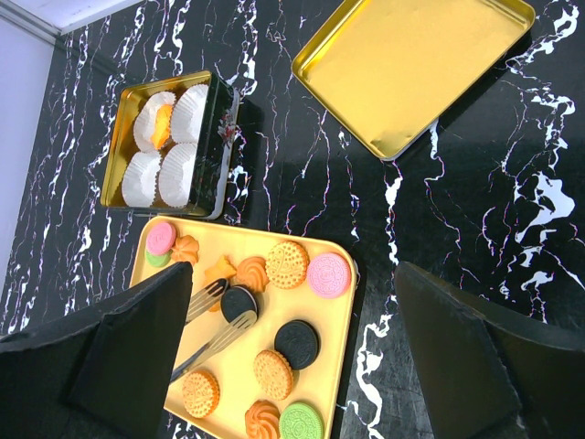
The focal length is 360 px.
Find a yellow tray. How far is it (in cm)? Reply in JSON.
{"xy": [331, 320], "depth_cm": 34.2}
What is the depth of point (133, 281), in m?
0.48
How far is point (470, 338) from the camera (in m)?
0.09
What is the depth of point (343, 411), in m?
0.33
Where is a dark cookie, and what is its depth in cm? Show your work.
Position in the image: (239, 304)
Edge pixels: (236, 285), (240, 314)
Apparent span = sqrt((240 - 236)^2 + (314 - 285)^2) = 29 px
Physical span ≈ 3.0 cm
Depth = focal length * physical span / apparent span = 360 * 3.0 / 29 = 37.2 cm
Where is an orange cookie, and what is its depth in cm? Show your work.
Position in the image: (163, 122)
Edge pixels: (157, 149), (167, 105)
Apparent span = sqrt((167 - 157)^2 + (149 - 105)^2) = 45 px
Physical span ≈ 6.3 cm
Depth = focal length * physical span / apparent span = 360 * 6.3 / 45 = 50.4 cm
